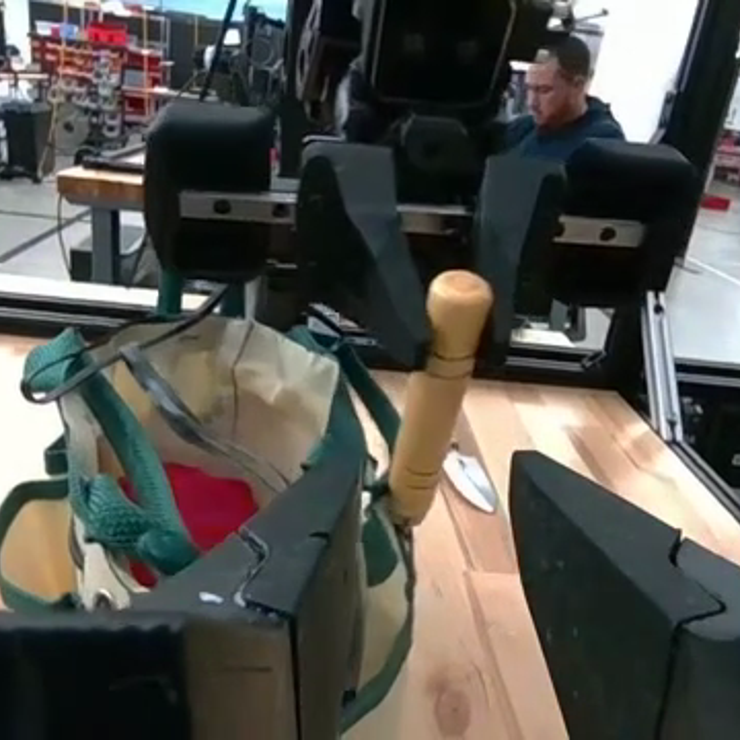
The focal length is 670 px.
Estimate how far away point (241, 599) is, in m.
0.062
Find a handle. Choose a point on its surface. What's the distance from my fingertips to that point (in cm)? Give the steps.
Where the fingertips would meet: pixel (438, 491), depth: about 11.0 cm
Handle: pixel (461, 299), depth: about 17.2 cm
Ahead = object depth - fingertip depth = 17.2 - 11.0 = 6.2 cm
Right of the fingertips: about 1.2 cm
Down from the fingertips: about -3.9 cm
Distance = sqrt(ahead^2 + right^2 + down^2) = sqrt(6.2^2 + 1.2^2 + (-3.9)^2) = 7.4 cm
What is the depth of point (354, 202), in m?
0.201
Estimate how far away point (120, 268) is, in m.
1.733
